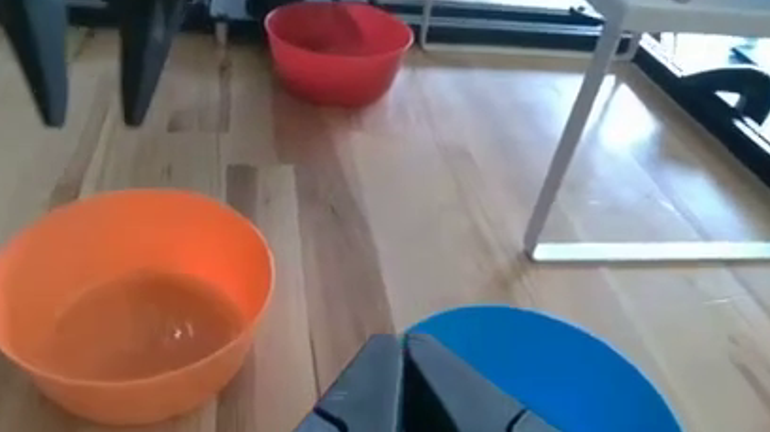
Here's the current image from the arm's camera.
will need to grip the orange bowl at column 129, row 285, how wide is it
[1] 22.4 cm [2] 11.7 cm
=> [2]
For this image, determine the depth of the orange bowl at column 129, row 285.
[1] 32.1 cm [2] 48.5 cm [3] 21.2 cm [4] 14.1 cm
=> [1]
